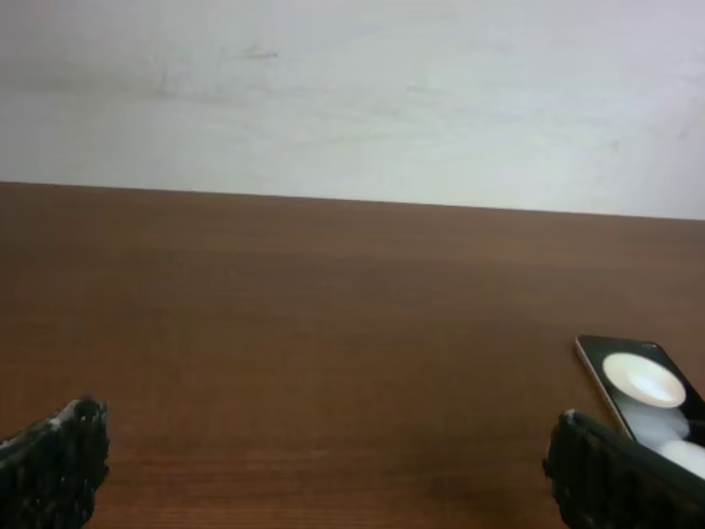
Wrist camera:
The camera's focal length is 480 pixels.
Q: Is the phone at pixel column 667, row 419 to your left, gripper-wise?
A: No.
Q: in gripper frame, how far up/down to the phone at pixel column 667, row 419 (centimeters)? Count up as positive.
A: -16.8
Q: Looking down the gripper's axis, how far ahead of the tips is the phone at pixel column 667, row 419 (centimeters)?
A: 17.7
